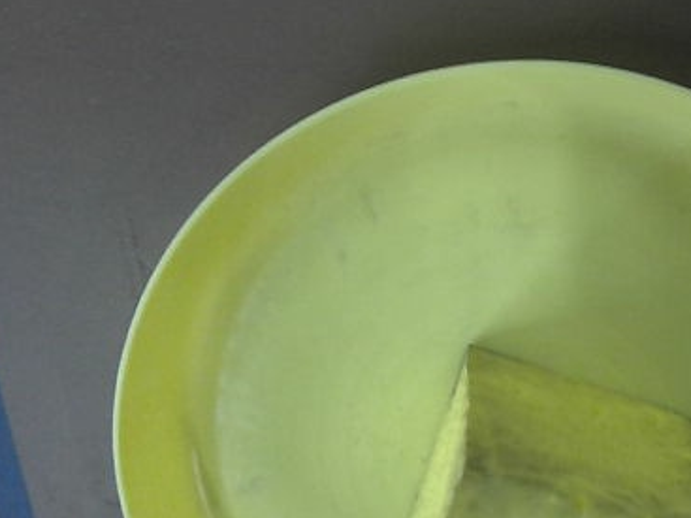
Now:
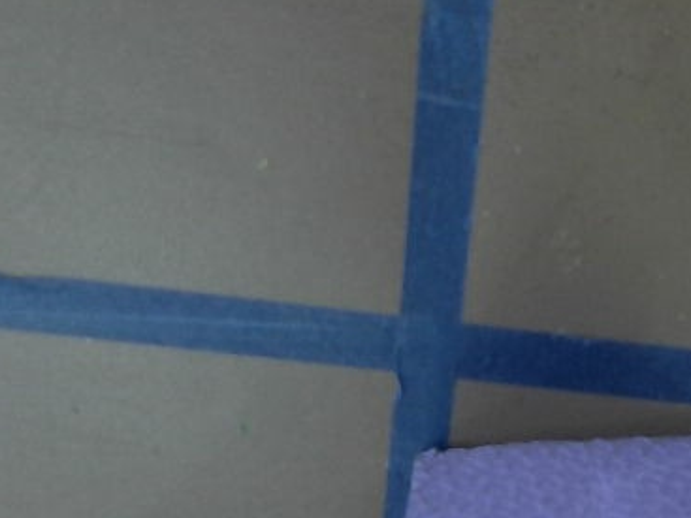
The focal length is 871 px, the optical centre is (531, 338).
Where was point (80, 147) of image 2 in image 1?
out of view
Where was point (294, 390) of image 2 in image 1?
out of view
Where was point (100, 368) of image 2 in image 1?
out of view
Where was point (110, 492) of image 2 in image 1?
out of view
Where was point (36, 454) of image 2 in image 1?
out of view
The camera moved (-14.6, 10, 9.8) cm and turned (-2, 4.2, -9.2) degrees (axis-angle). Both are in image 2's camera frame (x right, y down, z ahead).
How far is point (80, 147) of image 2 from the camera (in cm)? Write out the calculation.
Match in image 1: out of view, so can't triangulate
Depth by eye ≈ 13.7 cm
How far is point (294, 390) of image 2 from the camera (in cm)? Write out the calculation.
Match in image 1: out of view, so can't triangulate
Depth by eye ≈ 15.3 cm
